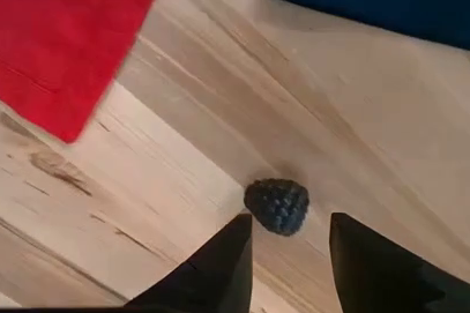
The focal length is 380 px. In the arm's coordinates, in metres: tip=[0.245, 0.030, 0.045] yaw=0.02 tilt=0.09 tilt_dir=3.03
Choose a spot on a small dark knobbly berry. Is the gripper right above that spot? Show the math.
Small dark knobbly berry: pixel (277, 206)
Where the gripper would land: (297, 164)
Gap right in the picture ≈ -0.007 m
Gap up in the picture ≈ -0.012 m
Picture right, in the arm's axes = (cos(yaw), sin(yaw)) = (cos(0.02), sin(0.02)) = (1.000, 0.020)
Picture up, in the arm's axes = (-sin(yaw), cos(yaw)) = (-0.020, 1.000)
Move = gap right * picture right + gap up * picture up = -0.007 * (1.000, 0.020) + (-0.012) * (-0.020, 1.000) = (-0.007, -0.012) m
New position = tip + move = (0.245, 0.030) + (-0.007, -0.012) = (0.238, 0.018) m
Distance to move = sqrt((-0.007)^2 + (-0.012)^2) = 0.014 m
Lined up (within 0.02 m)? 0.014 < 0.02, so yes
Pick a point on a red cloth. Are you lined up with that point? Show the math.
Red cloth: pixel (23, 25)
Where the gripper would land: (297, 164)
Gap right in the picture ≈ -0.108 m
Gap up in the picture ≈ 0.056 m
Picture right, in the arm's axes = (cos(yaw), sin(yaw)) = (cos(0.02), sin(0.02)) = (1.000, 0.020)
Picture up, in the arm's axes = (-sin(yaw), cos(yaw)) = (-0.020, 1.000)
Move = gap right * picture right + gap up * picture up = -0.108 * (1.000, 0.020) + 0.056 * (-0.020, 1.000) = (-0.109, 0.054) m
New position = tip + move = (0.245, 0.030) + (-0.109, 0.054) = (0.136, 0.084) m
Distance to move = sqrt((-0.109)^2 + 0.054^2) = 0.122 m
Lined up (within 0.02 m)? 0.122 >= 0.02, so no
